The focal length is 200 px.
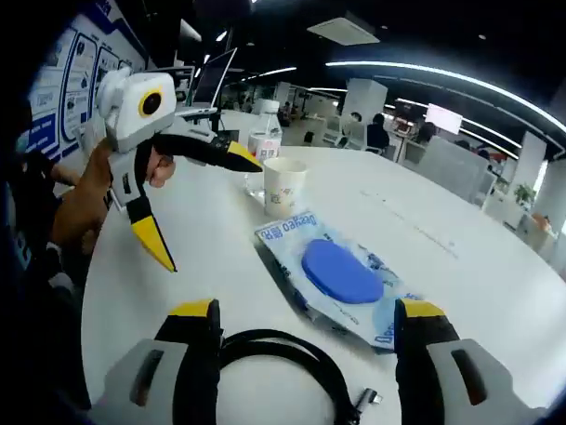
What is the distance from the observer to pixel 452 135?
214.5 cm

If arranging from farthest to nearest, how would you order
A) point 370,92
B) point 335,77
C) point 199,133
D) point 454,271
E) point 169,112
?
point 335,77
point 370,92
point 454,271
point 199,133
point 169,112

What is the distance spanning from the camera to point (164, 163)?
19.8cm

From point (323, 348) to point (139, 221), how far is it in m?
0.19

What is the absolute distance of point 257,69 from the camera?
4385mm

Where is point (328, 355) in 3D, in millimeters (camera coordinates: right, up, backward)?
(35, -123, -134)

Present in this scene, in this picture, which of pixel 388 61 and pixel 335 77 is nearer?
pixel 388 61

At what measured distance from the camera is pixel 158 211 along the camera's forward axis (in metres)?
0.30

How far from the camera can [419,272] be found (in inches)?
9.07

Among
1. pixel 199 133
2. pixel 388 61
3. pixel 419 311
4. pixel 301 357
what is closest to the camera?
pixel 419 311

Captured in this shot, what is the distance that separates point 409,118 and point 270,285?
3.93m

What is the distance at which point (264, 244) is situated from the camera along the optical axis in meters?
0.24

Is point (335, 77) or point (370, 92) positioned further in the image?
point (335, 77)

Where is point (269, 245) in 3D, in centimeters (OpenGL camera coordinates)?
(-1.6, -3.9, -23.2)

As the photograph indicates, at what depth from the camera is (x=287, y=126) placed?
5.16 metres

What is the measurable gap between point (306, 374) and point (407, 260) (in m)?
0.23

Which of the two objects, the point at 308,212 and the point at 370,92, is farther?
the point at 370,92

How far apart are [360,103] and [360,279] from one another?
17.147 feet

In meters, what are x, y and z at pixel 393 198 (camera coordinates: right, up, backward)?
(0.290, 0.038, -0.463)

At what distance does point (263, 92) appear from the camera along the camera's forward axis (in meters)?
4.73

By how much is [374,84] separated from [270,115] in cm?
512.1

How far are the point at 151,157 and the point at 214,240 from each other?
13.6 centimetres

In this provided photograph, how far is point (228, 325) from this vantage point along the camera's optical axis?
15.6 centimetres
